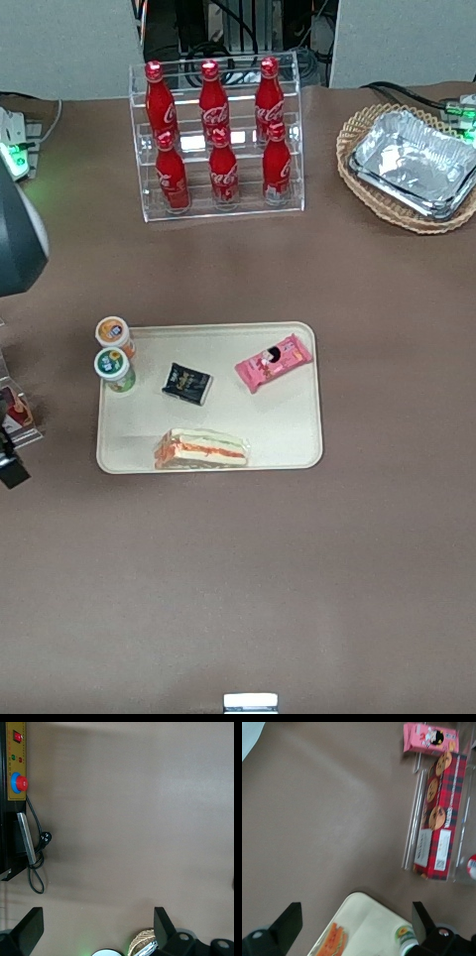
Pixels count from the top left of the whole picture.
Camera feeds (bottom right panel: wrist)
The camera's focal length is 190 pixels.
The sideways and vertical offset from the gripper's axis to the red cookie box at pixel (438, 815) is 13.3 centimeters to the right and 7.2 centimeters up.
The approach-axis offset between the TCP and the red cookie box at pixel (438, 815) is 19.8 centimeters.
